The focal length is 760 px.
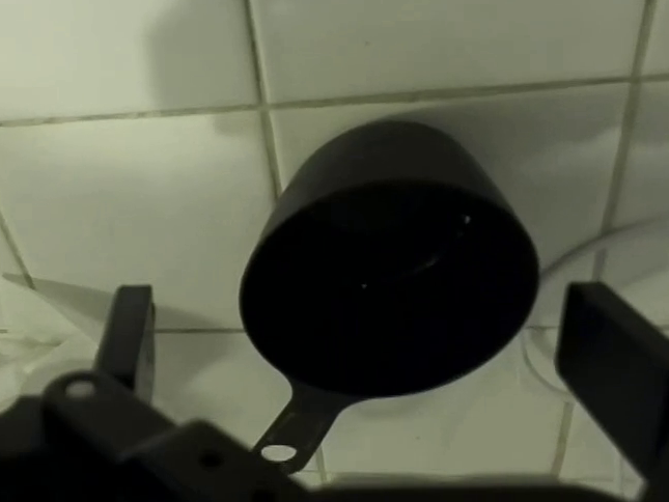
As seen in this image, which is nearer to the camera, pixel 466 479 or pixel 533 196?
pixel 533 196

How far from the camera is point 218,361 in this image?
34.3 cm

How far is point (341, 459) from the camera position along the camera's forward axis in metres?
0.398

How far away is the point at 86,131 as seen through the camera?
25.5 centimetres

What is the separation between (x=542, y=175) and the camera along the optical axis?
0.267 meters

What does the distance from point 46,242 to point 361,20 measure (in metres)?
0.154

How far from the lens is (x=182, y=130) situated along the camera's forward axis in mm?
255

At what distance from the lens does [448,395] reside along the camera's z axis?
0.356 m

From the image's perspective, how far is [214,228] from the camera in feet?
0.937

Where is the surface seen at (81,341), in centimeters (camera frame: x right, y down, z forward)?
(-10.4, 3.8, 30.4)

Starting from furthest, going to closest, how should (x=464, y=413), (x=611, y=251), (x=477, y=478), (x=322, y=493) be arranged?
(x=477, y=478), (x=464, y=413), (x=611, y=251), (x=322, y=493)

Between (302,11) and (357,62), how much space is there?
24mm

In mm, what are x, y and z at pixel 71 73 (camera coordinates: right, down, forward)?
(-87, -59, 239)

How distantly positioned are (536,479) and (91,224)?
258 millimetres

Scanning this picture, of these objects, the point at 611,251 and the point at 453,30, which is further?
the point at 611,251

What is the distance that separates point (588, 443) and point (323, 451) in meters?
0.124

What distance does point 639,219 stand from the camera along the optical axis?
0.280 meters
